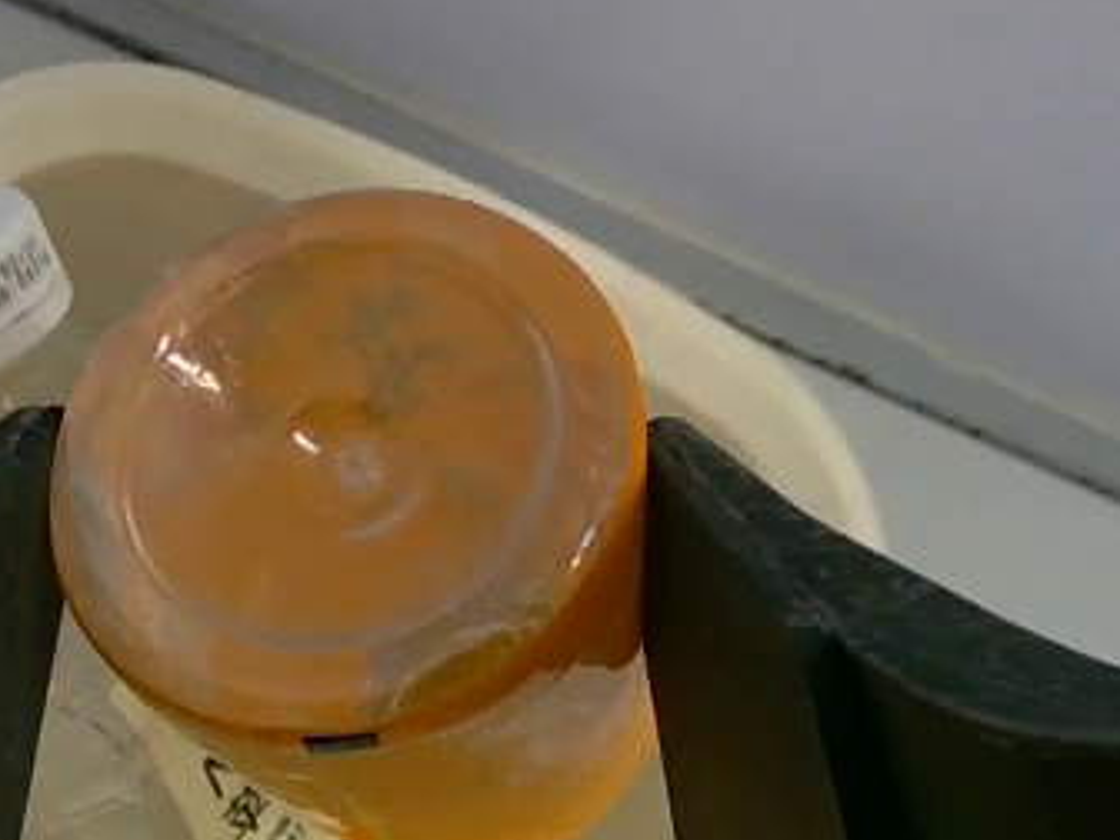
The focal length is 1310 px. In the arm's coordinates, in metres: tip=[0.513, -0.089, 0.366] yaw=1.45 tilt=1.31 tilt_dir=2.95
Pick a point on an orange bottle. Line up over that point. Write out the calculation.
Orange bottle: at (351, 465)
Spot straight below the gripper: (351, 440)
Gap right in the picture ~ -0.004 m
Gap up in the picture ~ -0.008 m
Picture right, in the arm's axes = (cos(yaw), sin(yaw)) = (cos(1.45), sin(1.45)) = (0.121, 0.993)
Picture up, in the arm's axes = (-sin(yaw), cos(yaw)) = (-0.993, 0.121)
Move = gap right * picture right + gap up * picture up = -0.004 * (0.121, 0.993) + (-0.008) * (-0.993, 0.121) = (0.007, -0.005) m
New position = tip + move = (0.513, -0.089) + (0.007, -0.005) = (0.520, -0.094) m
Distance to move = sqrt(0.007**2 + (-0.005)**2) = 0.009 m
Already lined up (within 0.02 m)? 0.009 < 0.02, so yes
